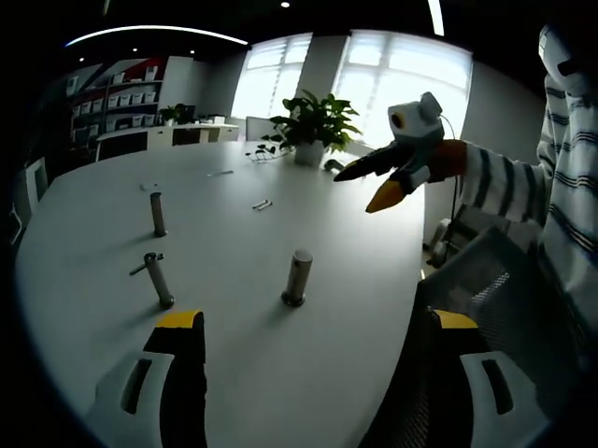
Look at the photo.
depth of point (x=289, y=59)
I need it in centimetres.
Roughly 246.5cm
What is the distance between the camera and point (x=343, y=317) in centimetres?
Roughly 21.0cm
Is point (x=466, y=217) in front of point (x=281, y=369), as seen from the camera?
No
As seen in the photo, which lies farther from the camera: point (x=249, y=68) or point (x=249, y=368)?
Point (x=249, y=68)
Point (x=165, y=234) is how far from the camera in centimetres?
Roughly 24.4cm
Point (x=249, y=68) from point (x=249, y=368), distance in centimetres?
Roughly 459.2cm
